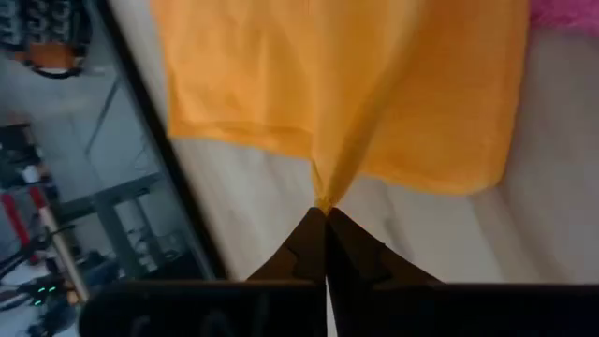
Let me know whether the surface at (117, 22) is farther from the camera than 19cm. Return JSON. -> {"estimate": true}
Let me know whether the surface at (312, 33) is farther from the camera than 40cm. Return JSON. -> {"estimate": false}
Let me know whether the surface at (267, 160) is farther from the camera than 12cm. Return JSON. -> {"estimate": true}
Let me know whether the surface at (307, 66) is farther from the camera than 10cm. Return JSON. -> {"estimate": true}
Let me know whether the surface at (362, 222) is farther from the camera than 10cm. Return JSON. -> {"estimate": true}
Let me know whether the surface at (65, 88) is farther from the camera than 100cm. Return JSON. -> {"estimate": true}
